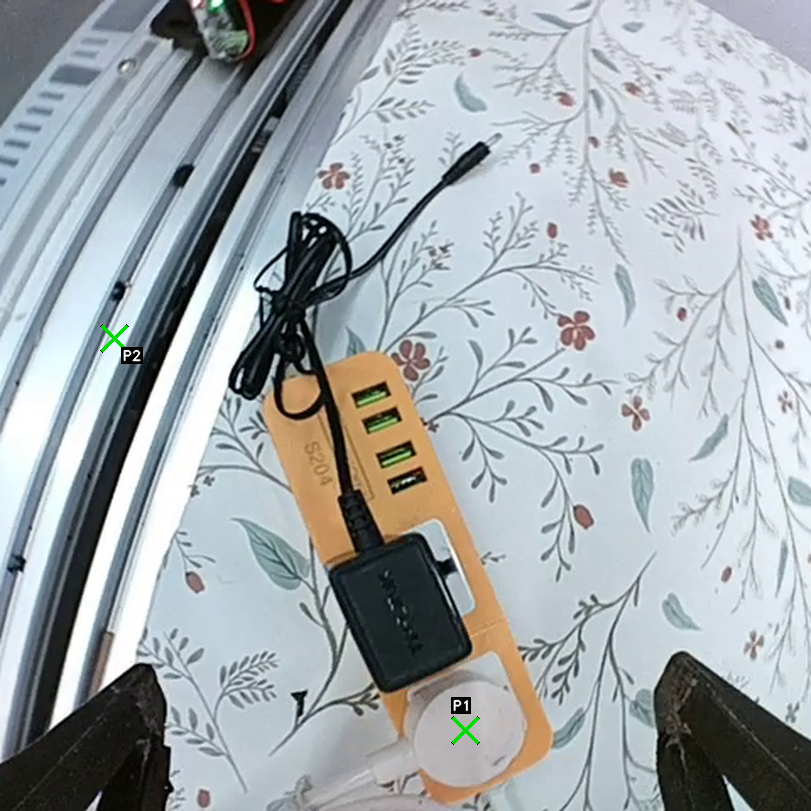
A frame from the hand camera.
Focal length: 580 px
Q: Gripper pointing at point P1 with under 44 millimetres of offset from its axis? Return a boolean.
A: False
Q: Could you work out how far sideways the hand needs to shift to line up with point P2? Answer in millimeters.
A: 117 millimetres to the left, more or less.
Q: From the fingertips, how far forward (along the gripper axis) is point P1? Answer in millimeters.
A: 37 millimetres from the fingertips.
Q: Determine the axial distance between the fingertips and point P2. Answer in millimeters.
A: Approx. 142 millimetres.
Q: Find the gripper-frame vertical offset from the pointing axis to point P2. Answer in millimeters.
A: Nudge it 21 millimetres up.
